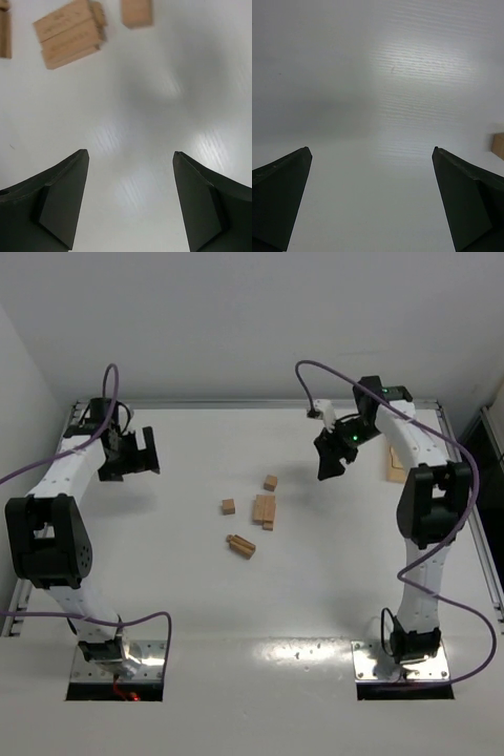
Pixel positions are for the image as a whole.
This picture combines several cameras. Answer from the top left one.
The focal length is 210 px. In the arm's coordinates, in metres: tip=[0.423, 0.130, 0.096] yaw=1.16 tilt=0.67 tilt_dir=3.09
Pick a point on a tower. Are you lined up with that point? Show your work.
Tower: at (68, 34)
Spot straight below the gripper: (154, 124)
Error right in the picture: about -0.095 m
Error up in the picture: about 0.106 m
Picture right, in the arm's axes = (cos(yaw), sin(yaw)) = (cos(1.16), sin(1.16)) = (0.399, 0.917)
Picture up, in the arm's axes = (-sin(yaw), cos(yaw)) = (-0.917, 0.399)
Move = error right * picture right + error up * picture up = -0.095 * (0.399, 0.917) + 0.106 * (-0.917, 0.399) = (-0.135, -0.045) m
Target = tip + move = (0.423, 0.130) + (-0.135, -0.045) = (0.288, 0.085) m
Distance to move = sqrt((-0.135)^2 + (-0.045)^2) = 0.142 m
Lined up (within 0.02 m)? 0.142 >= 0.02, so no
